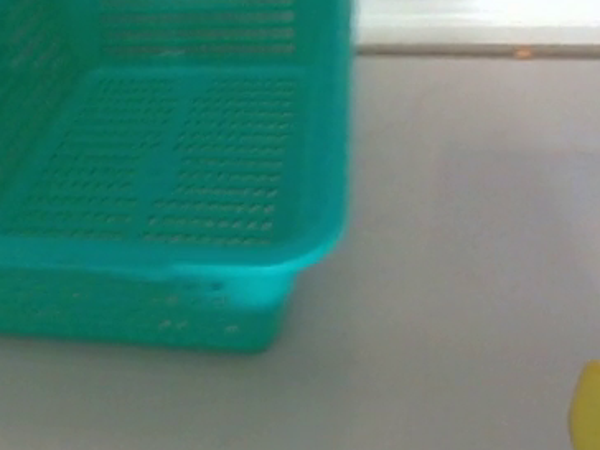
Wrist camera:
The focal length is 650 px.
Q1. does the camera sit more than 100 centimetres from pixel (411, 201)
A1. no

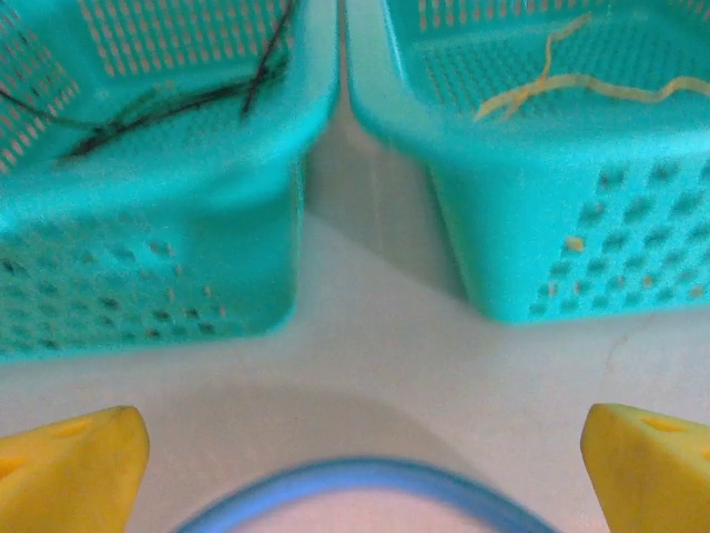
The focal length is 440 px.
Q2. does the camera sit more than 8 centimetres from pixel (444, 514)
A2. yes

